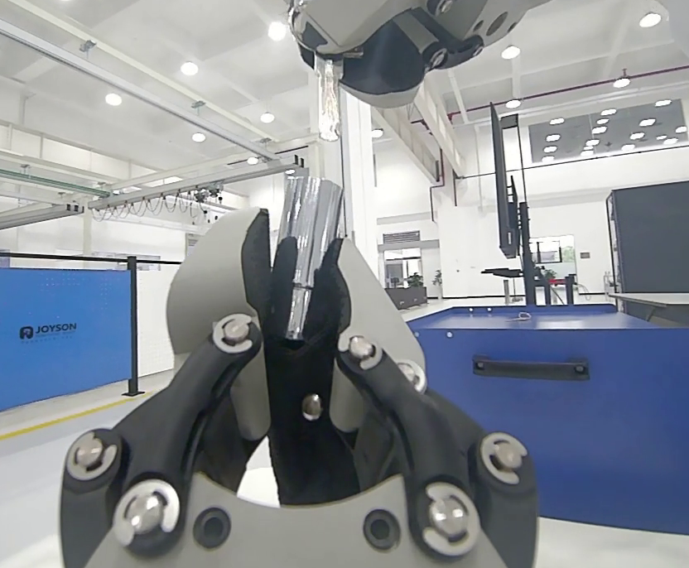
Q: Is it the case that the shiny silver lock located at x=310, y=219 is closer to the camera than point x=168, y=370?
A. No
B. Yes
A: B
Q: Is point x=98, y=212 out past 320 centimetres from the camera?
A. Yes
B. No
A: A
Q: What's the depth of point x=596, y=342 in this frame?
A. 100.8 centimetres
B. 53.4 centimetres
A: B
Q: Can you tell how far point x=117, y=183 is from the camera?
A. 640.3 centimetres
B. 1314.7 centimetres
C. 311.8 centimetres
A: A
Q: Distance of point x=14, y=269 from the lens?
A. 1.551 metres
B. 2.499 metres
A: B
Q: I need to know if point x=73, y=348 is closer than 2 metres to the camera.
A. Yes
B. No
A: B
